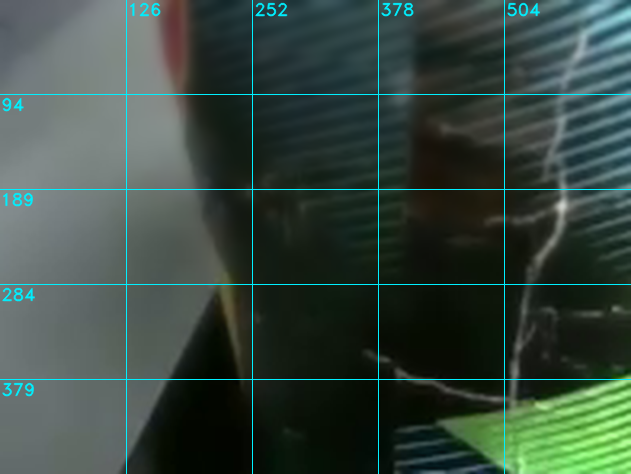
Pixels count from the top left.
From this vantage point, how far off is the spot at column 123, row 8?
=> 0.462 m
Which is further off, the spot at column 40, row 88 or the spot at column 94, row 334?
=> the spot at column 40, row 88
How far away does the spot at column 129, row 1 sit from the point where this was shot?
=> 0.467 m
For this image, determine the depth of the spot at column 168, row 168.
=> 0.372 m
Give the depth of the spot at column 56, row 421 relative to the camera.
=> 0.283 m
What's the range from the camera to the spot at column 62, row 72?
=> 0.421 m
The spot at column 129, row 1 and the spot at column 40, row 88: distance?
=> 0.075 m
